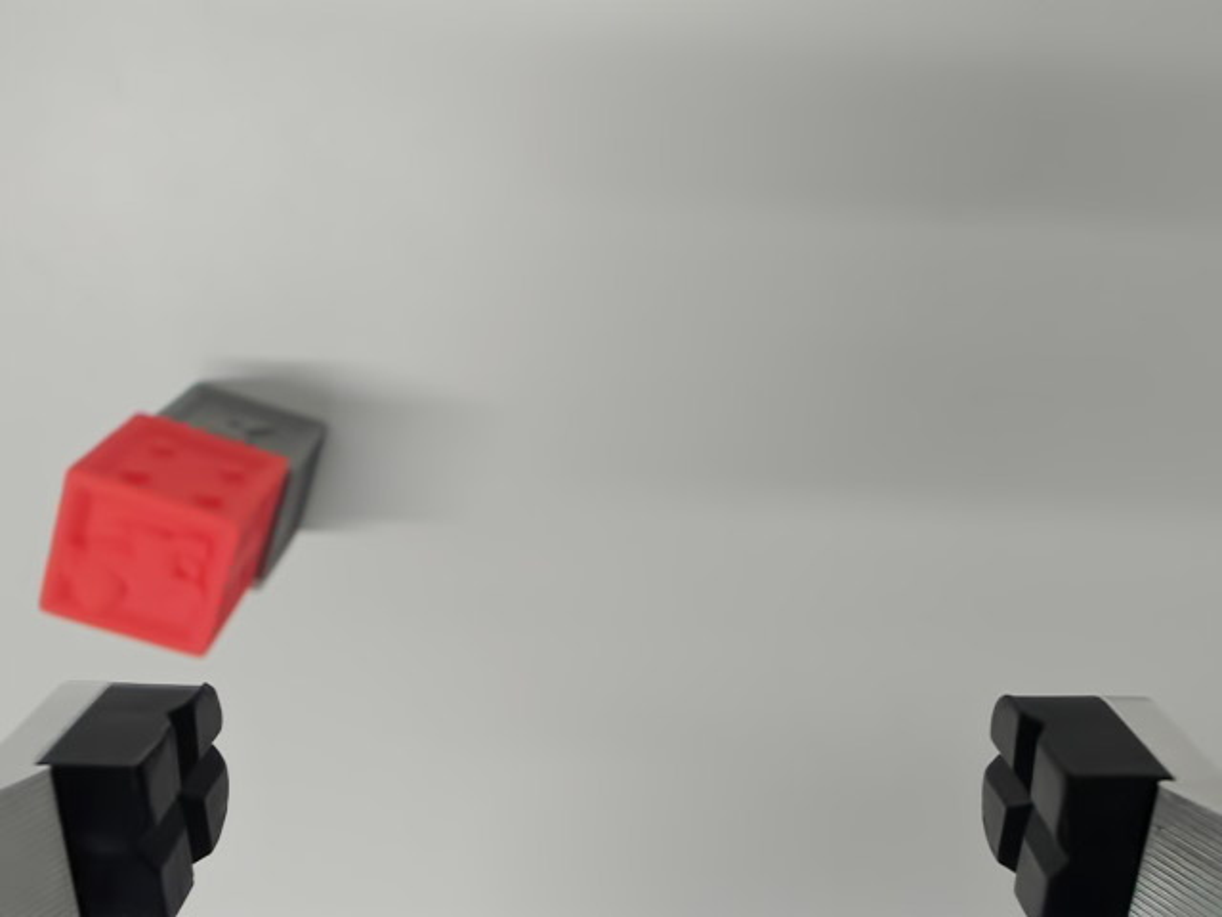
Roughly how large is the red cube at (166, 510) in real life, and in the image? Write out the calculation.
Real size ≈ 7.6 cm
Edges: (131, 636), (191, 426)
Size in pixels = √((191 - 131)² + (636 - 426)²) = 218 px
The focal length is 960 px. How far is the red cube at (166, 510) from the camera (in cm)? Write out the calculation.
Distance from the camera = focal length · real size / size in pixels = 960 · 7.6 / 218 = 33.5 cm
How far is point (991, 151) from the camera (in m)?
0.38
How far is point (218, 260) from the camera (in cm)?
38.5
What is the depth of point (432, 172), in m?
0.38
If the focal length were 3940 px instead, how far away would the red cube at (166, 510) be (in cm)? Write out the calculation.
Distance from the camera = focal length · real size / size in pixels = 3940 · 7.6 / 218 = 137.4 cm
